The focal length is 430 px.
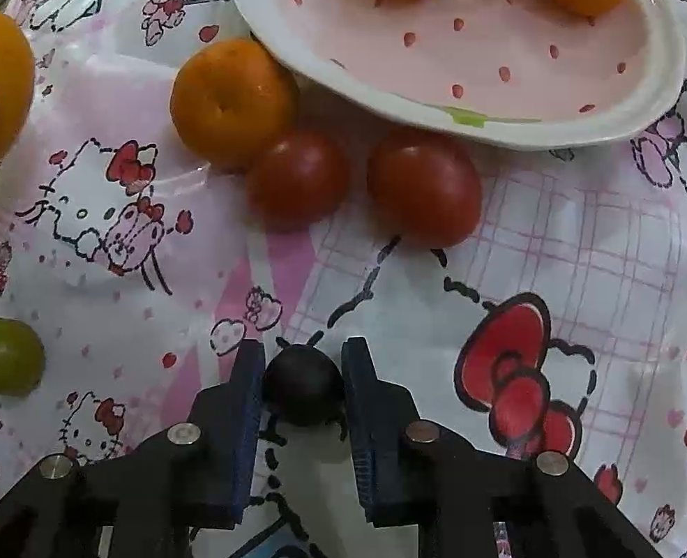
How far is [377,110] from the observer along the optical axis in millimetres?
113

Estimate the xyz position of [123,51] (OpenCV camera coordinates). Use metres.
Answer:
(-0.100, -0.104, 0.159)

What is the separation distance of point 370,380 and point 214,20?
16.2 cm

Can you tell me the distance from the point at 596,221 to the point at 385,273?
72mm

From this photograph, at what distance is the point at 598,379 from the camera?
4.36 inches

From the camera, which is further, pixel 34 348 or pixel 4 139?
pixel 34 348

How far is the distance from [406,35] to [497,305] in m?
0.112

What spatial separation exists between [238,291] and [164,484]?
8.1cm

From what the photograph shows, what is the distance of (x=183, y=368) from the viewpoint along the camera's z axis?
130 mm

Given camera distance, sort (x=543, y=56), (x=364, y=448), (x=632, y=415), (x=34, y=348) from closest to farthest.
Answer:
(x=364, y=448) → (x=632, y=415) → (x=34, y=348) → (x=543, y=56)

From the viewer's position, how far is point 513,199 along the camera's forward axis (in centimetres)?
13.0

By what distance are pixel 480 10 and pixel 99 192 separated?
0.179 m

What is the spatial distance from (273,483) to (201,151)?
108 millimetres

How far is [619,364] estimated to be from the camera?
0.360 feet

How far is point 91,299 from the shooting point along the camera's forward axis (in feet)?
0.451

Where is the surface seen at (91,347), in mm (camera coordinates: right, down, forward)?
(-89, 26, 133)

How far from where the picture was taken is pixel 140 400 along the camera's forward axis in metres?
0.127

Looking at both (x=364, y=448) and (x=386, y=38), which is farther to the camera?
(x=386, y=38)

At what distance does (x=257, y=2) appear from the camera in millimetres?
135

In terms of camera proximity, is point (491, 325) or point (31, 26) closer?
point (491, 325)

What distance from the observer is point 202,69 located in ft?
0.404

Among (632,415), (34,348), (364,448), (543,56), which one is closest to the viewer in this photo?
(364,448)

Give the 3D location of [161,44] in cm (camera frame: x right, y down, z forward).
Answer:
(-8.0, -10.4, 15.8)
